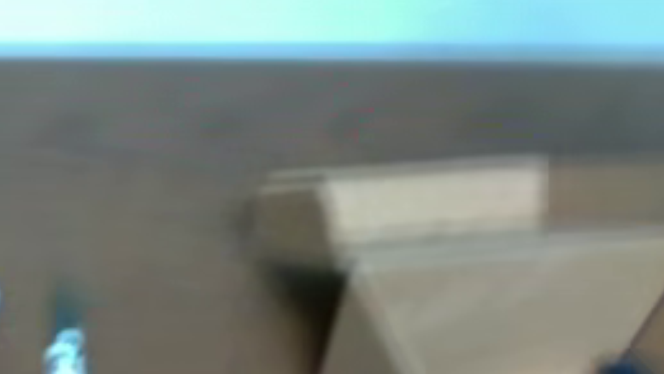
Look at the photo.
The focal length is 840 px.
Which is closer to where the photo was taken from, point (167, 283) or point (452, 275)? point (452, 275)
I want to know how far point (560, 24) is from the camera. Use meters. 0.777 m
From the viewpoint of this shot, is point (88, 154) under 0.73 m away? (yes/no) yes
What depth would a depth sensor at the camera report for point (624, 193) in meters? 0.503 m
